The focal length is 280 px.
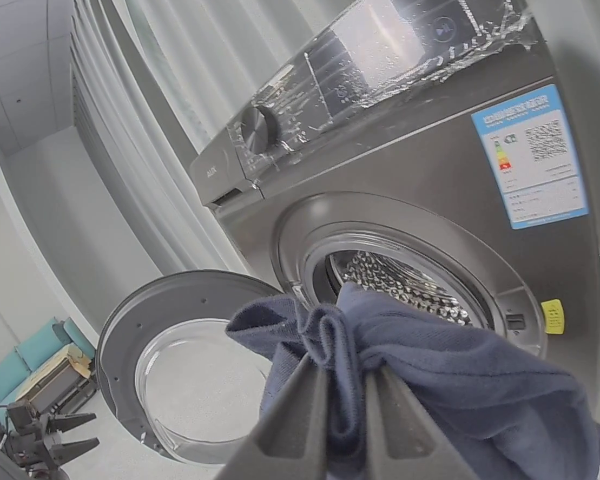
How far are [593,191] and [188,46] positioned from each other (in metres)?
1.465

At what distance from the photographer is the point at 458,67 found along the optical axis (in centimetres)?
15.3

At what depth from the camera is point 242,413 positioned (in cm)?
55.3

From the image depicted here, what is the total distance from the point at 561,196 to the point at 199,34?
1361 millimetres

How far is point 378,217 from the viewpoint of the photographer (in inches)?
12.28

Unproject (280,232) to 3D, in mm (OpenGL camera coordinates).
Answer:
(-33, 13, -472)

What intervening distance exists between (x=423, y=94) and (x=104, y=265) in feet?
13.288

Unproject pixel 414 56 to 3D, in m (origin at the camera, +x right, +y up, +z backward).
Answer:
(0.083, 0.135, -0.169)

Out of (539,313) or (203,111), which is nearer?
(539,313)

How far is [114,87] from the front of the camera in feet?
5.676

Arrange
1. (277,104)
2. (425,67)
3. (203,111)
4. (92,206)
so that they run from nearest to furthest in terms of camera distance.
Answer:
(425,67) → (277,104) → (203,111) → (92,206)

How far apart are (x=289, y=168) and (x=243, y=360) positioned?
1.250ft

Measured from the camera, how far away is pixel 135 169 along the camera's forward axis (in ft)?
7.518

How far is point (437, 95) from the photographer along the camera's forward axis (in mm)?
181

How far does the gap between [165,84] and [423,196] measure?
163.4cm

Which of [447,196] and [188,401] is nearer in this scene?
[447,196]

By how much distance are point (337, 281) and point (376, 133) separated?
37.8 cm

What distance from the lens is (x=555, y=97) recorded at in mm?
128

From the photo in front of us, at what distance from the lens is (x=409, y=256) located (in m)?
0.311

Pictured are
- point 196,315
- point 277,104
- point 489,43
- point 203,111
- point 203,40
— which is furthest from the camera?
point 203,111

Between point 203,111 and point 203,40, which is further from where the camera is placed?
point 203,111

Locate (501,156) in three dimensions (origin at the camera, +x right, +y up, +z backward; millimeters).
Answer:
(156, 62, -177)

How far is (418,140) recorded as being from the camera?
216 millimetres
